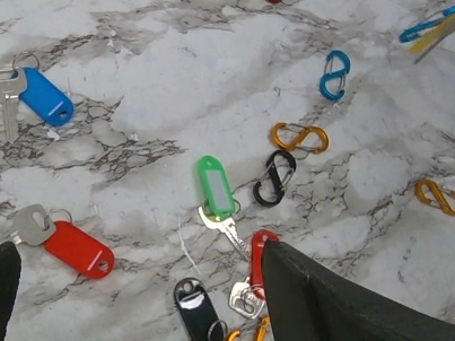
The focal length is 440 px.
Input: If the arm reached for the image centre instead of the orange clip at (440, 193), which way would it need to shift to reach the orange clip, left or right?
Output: right
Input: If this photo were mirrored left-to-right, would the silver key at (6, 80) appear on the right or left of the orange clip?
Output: right
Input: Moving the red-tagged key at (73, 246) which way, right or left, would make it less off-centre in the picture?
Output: right
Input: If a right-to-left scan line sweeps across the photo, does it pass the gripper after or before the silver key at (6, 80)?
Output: before
